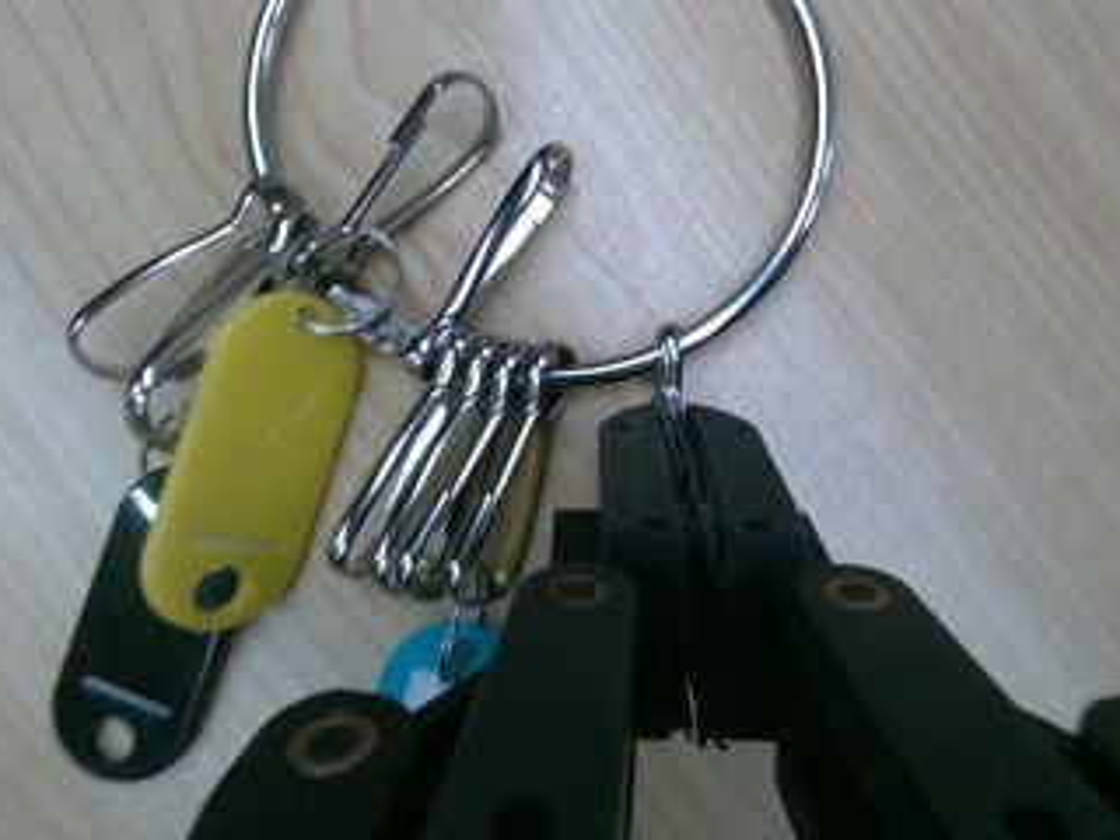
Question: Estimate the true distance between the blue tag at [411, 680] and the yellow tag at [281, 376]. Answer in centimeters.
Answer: 4.7 cm

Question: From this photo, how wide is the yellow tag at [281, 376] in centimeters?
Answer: 1.9 cm

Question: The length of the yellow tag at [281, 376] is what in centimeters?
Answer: 4.8 cm

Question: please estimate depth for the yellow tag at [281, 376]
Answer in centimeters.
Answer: 10.5 cm

